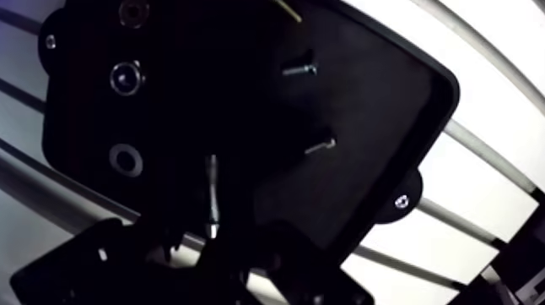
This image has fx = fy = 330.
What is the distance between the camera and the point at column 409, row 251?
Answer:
Roughly 204 millimetres.
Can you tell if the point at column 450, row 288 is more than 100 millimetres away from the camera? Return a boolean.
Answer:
True
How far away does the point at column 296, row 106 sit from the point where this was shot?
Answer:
Roughly 161 millimetres.
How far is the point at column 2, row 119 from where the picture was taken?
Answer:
Roughly 178 millimetres.
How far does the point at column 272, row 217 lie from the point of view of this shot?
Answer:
Roughly 191 millimetres.
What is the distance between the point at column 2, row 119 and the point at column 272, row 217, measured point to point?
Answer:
Roughly 210 millimetres.
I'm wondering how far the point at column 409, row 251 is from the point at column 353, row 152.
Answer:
Roughly 93 millimetres.
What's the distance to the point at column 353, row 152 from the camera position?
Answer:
Roughly 170 millimetres.
